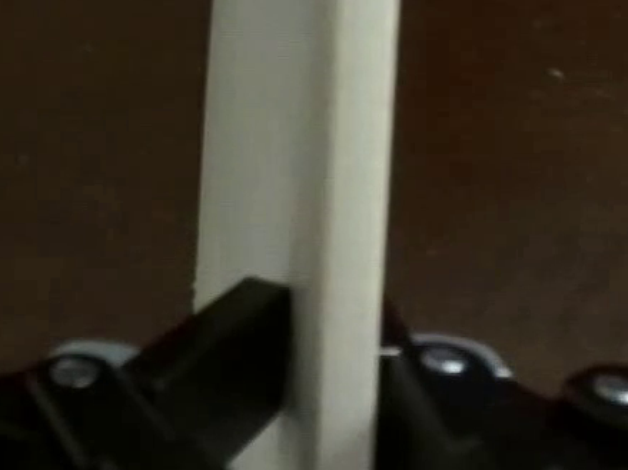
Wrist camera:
Q1. Can you see whether the spot at (x=315, y=325) or the spot at (x=439, y=463) is farther from the camera?
A1. The spot at (x=315, y=325).

Q2. the depth at the spot at (x=358, y=207)? No need to be exact.
A2. 13 cm.

Q3. Give the 3D distance separating the spot at (x=534, y=166) and the spot at (x=315, y=325). No need to be exact.
A3. 16 cm.

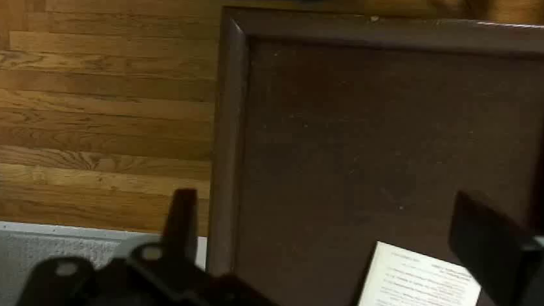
Q4. Can you see whether the spot at (x=341, y=84) or the spot at (x=75, y=235) is farther from the camera?
A4. The spot at (x=75, y=235).

Q5. the depth at the spot at (x=384, y=269)? No need to be exact.
A5. 57 cm.

Q6. Give the 3D distance separating the spot at (x=412, y=42) and the spot at (x=164, y=272). No need to be exact.
A6. 47 cm.

